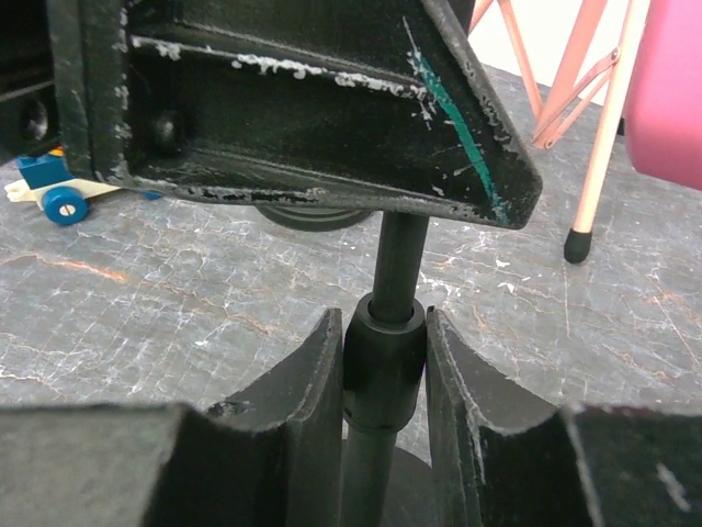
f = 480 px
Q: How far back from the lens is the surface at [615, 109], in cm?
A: 32.0
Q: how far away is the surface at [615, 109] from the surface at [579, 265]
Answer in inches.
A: 4.8
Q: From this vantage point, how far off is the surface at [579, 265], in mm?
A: 369
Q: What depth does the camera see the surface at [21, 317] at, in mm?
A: 315
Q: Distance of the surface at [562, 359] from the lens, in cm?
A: 30.6
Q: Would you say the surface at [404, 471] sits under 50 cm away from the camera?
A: Yes
